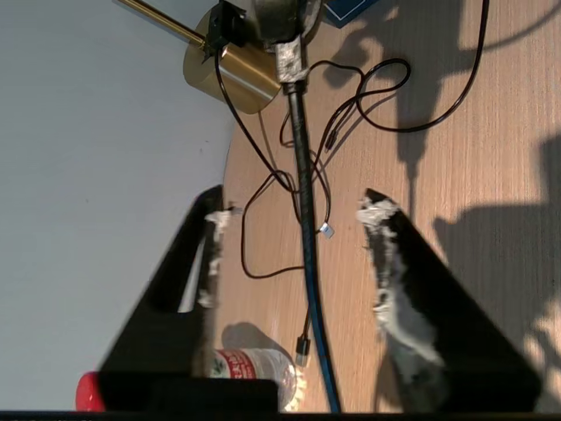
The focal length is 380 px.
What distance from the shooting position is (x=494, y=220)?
29.9 cm

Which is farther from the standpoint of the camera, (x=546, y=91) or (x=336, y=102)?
(x=336, y=102)

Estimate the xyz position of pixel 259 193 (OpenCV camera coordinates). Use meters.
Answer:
(-0.030, -0.023, 0.515)

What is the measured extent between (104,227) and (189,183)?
0.440 feet

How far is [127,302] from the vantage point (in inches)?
18.72

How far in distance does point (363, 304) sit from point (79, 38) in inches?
17.96

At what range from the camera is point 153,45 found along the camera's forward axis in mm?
524

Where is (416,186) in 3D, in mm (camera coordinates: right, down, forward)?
(123, -21, 353)

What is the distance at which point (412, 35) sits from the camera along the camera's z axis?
393 mm

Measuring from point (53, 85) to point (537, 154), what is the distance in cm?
49.3

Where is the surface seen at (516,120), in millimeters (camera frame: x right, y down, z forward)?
(184, -70, 304)

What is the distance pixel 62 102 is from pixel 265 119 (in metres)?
0.259

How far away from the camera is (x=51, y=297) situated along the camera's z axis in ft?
1.371

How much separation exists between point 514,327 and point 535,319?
0.047 ft

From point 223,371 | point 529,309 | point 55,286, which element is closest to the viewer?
point 529,309

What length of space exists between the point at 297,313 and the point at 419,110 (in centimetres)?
24.3

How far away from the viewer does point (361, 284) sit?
0.371 metres

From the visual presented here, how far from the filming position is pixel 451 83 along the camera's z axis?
0.350 m

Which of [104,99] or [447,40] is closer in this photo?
[447,40]

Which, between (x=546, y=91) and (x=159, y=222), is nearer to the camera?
(x=546, y=91)

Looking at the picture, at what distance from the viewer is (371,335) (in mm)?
351

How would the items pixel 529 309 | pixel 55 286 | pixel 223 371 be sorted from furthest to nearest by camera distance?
pixel 55 286
pixel 223 371
pixel 529 309

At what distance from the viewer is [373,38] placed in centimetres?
43.0
